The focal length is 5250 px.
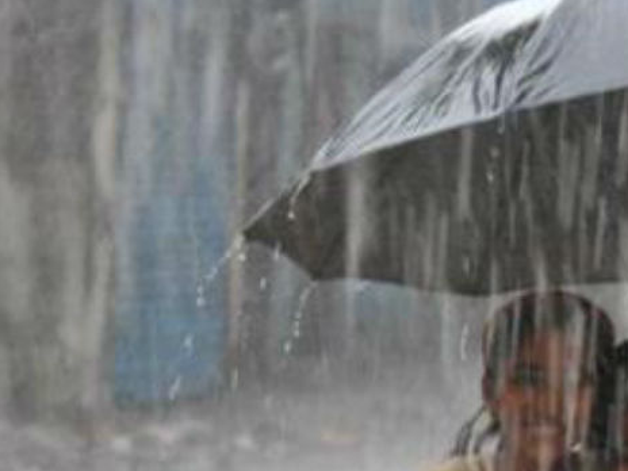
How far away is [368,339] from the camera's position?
3946cm

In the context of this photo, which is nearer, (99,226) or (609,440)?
(609,440)

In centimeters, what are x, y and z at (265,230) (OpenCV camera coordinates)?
(-7, -1, 816)

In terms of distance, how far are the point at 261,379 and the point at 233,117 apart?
194cm

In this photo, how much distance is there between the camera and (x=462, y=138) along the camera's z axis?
24.6 feet

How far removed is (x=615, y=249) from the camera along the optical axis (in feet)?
27.6

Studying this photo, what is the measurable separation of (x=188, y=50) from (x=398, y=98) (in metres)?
25.6

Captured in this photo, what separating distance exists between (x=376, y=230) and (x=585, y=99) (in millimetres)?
1098

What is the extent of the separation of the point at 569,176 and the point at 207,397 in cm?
2485

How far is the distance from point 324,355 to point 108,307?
6.55 metres

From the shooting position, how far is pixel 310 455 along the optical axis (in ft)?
92.9

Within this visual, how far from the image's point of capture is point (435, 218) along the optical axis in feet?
27.1

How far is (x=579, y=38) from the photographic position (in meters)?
7.07

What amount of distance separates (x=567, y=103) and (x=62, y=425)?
888 inches

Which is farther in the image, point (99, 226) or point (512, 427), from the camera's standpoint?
point (99, 226)

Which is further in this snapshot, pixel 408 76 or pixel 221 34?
pixel 221 34

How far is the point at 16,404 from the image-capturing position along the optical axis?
99.0 ft

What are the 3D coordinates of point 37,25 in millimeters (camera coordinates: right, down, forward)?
(-1638, -1246, 31154)

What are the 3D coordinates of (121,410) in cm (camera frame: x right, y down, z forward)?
(-114, 104, 3118)

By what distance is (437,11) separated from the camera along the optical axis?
41.3m

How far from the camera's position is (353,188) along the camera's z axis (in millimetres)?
7826
